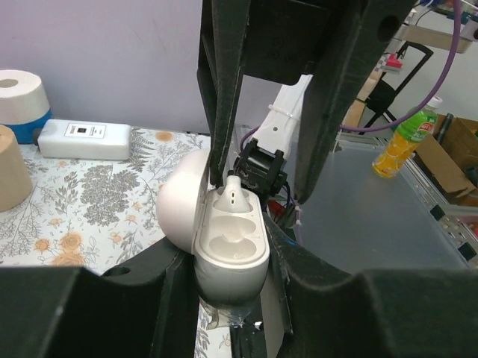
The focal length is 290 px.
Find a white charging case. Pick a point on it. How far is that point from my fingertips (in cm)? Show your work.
Where the fingertips would meet: pixel (230, 217), depth ≈ 14.9 cm
White charging case: pixel (228, 244), depth ≈ 9.2 cm
Forward = object depth - fingertip depth = 9.2 - 14.9 = -5.7 cm
Right of the fingertips ≈ 0.0 cm
Down from the fingertips ≈ 0.2 cm
Straight-line distance = √(forward² + right² + down²) = √((-5.7)² + 0.0² + 0.2²) = 5.7 cm
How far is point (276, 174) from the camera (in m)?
0.47
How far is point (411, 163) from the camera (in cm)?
84.2
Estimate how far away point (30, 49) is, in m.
0.60
